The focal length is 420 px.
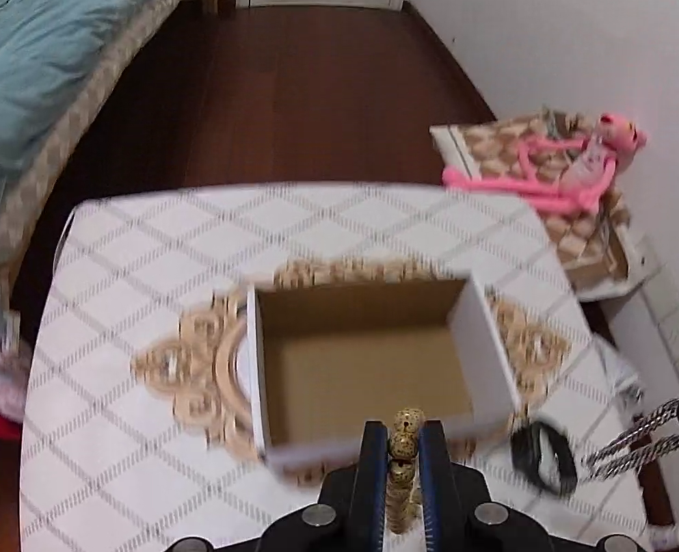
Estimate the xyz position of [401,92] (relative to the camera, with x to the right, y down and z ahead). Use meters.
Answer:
(0.212, -0.705, 1.482)

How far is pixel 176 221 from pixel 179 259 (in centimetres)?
5.3

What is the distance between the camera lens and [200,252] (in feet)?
1.323

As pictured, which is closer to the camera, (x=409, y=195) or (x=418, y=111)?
(x=409, y=195)

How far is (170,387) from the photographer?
0.322 meters

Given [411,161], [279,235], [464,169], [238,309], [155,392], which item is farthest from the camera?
[411,161]

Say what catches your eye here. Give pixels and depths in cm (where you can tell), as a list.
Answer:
- gold beaded bracelet (403, 466)
- table (137, 283): 37.7 cm
- black band (543, 453)

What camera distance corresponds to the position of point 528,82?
1.082 metres

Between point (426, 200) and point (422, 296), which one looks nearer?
point (422, 296)

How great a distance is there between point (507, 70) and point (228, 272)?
123.0 cm

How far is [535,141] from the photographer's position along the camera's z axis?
0.862 m

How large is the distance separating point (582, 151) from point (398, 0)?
1.823 m

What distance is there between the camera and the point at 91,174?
1085 mm

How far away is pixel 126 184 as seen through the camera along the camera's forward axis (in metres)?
1.068

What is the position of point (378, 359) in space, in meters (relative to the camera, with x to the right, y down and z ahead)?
(0.033, 0.070, 0.350)

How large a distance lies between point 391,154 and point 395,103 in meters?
0.317

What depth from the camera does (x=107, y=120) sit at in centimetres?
124.5

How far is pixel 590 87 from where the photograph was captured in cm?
81.8
